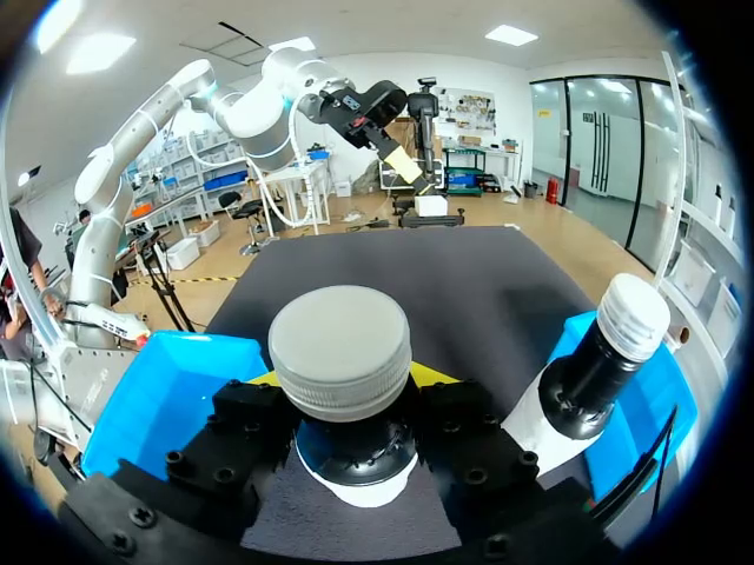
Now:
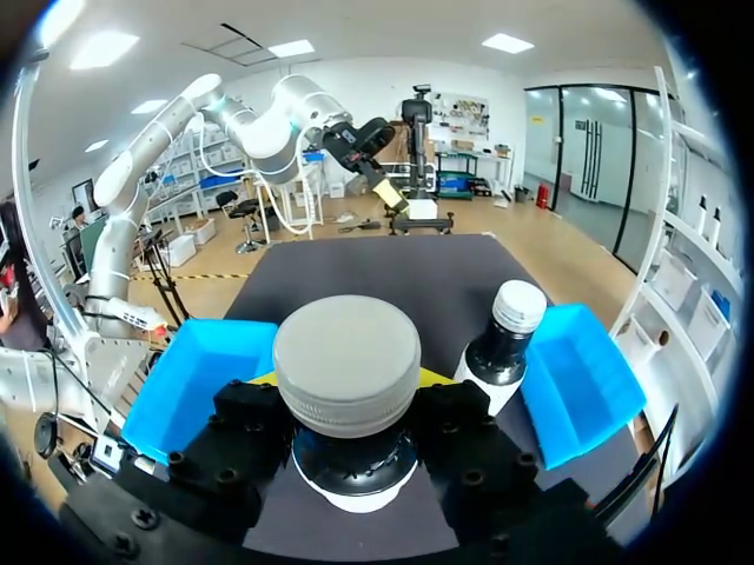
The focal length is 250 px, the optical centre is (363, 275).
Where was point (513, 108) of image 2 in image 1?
[519, 103]
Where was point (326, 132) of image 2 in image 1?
[324, 99]
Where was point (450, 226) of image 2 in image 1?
[461, 223]
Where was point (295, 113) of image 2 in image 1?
[287, 85]
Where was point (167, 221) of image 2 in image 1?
[172, 225]
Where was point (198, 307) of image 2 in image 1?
[198, 312]
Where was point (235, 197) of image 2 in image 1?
[238, 198]
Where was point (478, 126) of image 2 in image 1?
[485, 121]
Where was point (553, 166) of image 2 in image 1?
[561, 160]
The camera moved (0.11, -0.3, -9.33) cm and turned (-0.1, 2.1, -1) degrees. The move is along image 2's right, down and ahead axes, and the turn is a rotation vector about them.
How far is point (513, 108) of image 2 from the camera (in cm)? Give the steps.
In image 1: (519, 103)
Lens distortion: too large to triangulate
Depth ≈ 315.6 cm
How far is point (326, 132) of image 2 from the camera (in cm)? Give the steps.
In image 1: (324, 99)
Lens distortion: too large to triangulate
Depth ≈ 36.9 cm
